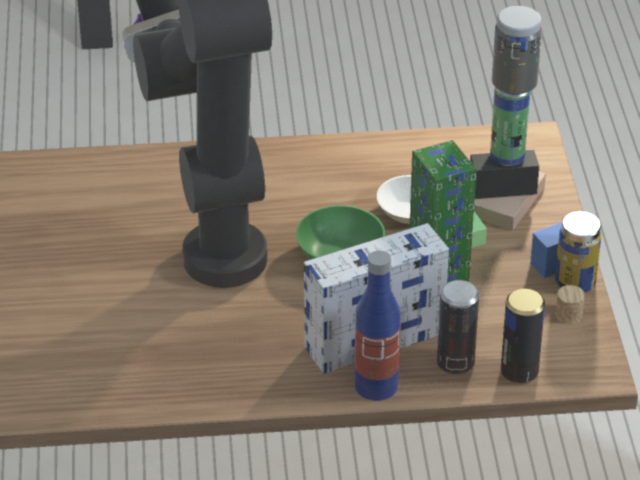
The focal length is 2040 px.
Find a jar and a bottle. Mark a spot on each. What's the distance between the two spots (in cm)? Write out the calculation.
Jar: pixel (516, 50), depth: about 290.1 cm
Bottle: pixel (377, 333), depth: about 270.1 cm
Gap across the image: about 44.4 cm
Depth gap = 290.1 - 270.1 = 20.0 cm
Distance = sqrt(gap across the image^2 + depth gap^2) = sqrt(44.4^2 + 20.0^2) = 48.7 cm
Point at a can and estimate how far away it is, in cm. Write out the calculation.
Location: (522, 336)
Edge pixels: (503, 334), (541, 337)
Apparent size = sqrt((541 - 503)^2 + (337 - 334)^2) = 38 px
True size: about 5.3 cm
Depth = focal length * true size / apparent size = 2040 * 5.3 / 38 = 284.5 cm
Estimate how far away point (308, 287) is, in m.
2.773
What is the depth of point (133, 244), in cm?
303.6
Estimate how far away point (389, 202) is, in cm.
309.8
